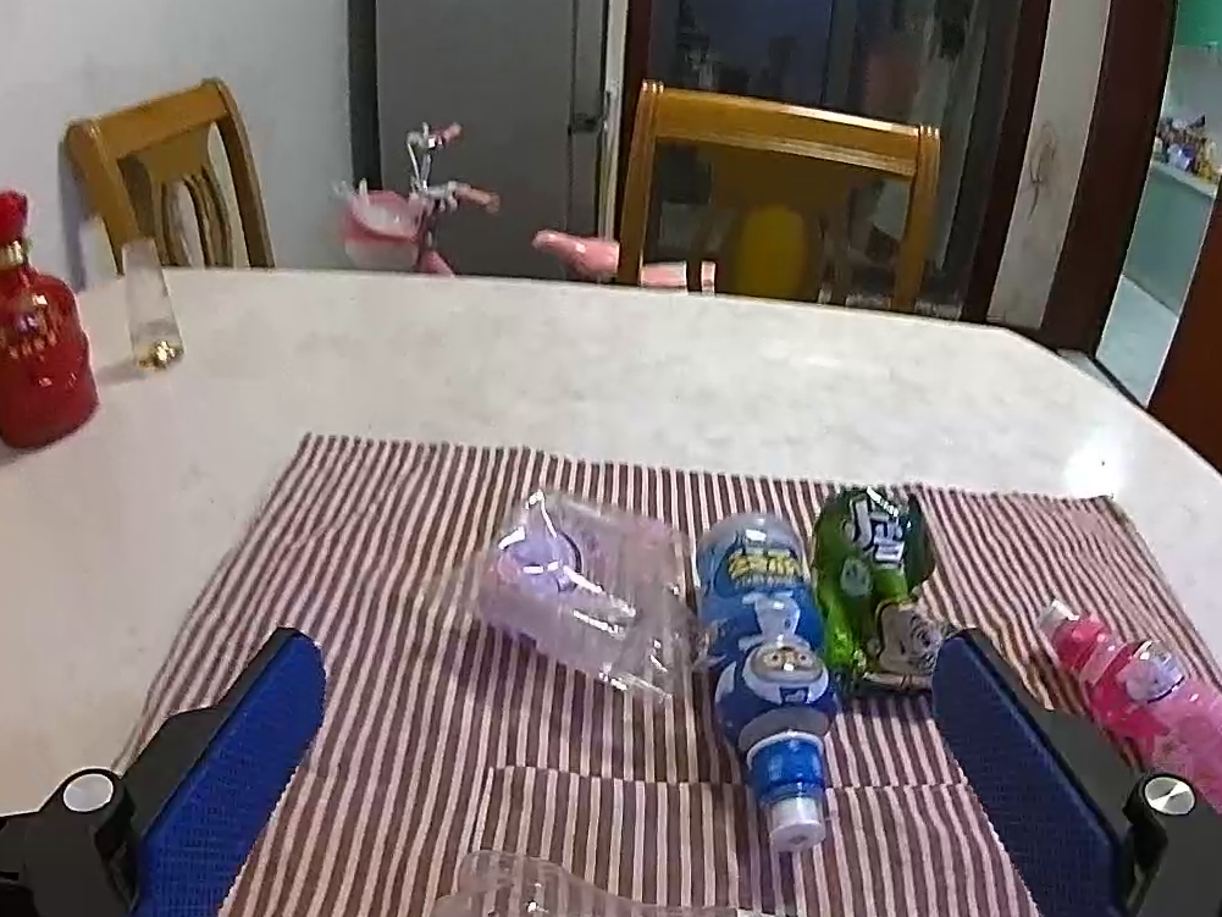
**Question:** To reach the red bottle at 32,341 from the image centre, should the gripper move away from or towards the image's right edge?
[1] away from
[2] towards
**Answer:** 1

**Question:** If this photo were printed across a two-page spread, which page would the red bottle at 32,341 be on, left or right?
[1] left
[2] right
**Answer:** 1

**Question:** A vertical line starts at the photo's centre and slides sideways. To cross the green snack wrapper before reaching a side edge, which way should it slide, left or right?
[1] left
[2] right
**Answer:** 2

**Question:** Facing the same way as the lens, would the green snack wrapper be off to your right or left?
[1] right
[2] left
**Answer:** 1

